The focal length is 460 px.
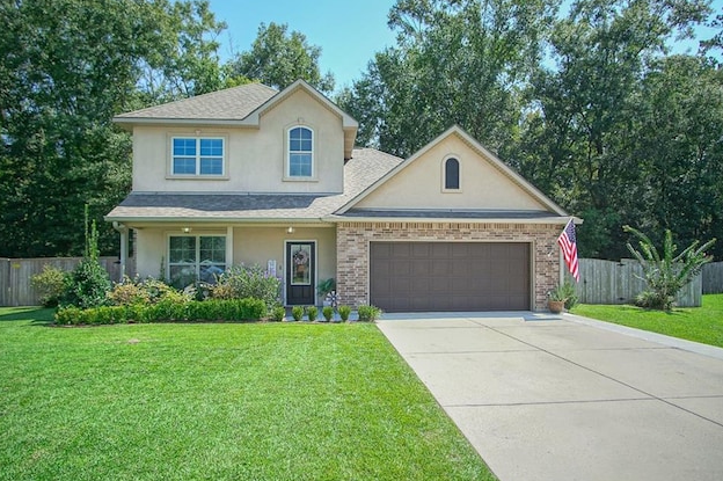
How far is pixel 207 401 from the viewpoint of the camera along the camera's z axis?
547 cm

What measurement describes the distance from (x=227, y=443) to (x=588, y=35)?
29.5 meters

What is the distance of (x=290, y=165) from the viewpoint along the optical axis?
15.5m

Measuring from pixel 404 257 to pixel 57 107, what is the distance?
21947 millimetres

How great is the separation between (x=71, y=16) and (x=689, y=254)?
3029cm

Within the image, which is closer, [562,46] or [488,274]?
[488,274]

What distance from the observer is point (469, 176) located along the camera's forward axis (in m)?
14.5

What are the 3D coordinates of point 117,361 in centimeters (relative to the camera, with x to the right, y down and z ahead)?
(-392, 193, 731)

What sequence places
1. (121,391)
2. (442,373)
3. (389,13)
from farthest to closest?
(389,13)
(442,373)
(121,391)

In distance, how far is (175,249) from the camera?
1465 centimetres

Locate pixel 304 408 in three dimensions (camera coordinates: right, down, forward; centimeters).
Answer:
(-66, 194, 526)

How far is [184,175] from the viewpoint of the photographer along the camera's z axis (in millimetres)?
15072

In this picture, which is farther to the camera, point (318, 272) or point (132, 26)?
point (132, 26)

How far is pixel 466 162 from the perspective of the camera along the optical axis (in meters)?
14.4

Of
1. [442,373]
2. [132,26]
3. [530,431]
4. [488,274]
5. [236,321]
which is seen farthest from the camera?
[132,26]

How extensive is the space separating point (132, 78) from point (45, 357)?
23.2m

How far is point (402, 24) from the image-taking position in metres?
31.3

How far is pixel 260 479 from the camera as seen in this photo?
12.3ft

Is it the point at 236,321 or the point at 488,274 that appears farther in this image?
the point at 488,274

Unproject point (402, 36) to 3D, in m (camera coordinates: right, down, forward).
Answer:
(2.83, -14.05, 31.28)

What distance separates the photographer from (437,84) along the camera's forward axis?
28.0 meters

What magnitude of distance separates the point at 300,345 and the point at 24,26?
2528cm

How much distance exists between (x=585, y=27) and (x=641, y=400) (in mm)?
26658
